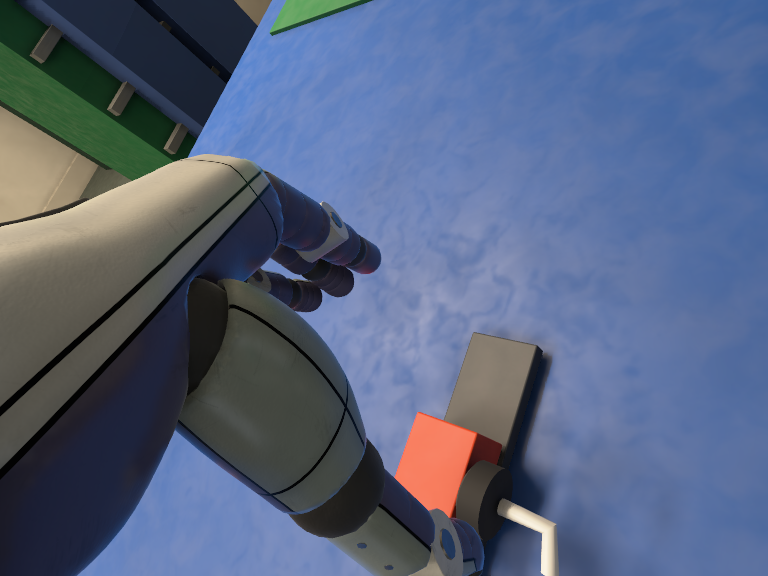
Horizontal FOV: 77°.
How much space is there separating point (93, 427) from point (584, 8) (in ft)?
2.43

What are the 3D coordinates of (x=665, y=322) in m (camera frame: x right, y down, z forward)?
(0.242, 0.030, 0.416)

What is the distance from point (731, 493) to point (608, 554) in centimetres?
9.9

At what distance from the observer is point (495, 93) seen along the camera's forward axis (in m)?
0.65

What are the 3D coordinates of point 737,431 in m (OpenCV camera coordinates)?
(0.261, 0.106, 0.358)

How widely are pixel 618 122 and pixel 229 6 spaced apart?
2126 mm

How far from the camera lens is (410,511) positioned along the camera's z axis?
0.11 m

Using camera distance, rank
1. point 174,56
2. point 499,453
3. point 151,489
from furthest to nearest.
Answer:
point 174,56 → point 151,489 → point 499,453

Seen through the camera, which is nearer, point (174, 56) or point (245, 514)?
point (245, 514)

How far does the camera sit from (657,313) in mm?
423

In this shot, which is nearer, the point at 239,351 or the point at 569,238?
the point at 239,351

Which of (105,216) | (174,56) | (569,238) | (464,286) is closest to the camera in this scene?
(105,216)

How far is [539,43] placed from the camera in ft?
2.11

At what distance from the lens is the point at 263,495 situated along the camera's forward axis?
9.3cm

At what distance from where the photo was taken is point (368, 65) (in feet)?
2.83

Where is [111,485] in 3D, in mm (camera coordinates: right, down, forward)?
(-34, 24, 60)

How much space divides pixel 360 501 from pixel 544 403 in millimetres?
385

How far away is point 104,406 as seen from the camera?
0.06 m

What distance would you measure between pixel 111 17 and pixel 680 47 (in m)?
1.92

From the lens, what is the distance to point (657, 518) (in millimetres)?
363

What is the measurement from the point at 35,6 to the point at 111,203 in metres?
2.13

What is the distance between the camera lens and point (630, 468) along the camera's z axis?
15.21 inches

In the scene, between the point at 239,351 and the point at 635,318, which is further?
the point at 635,318
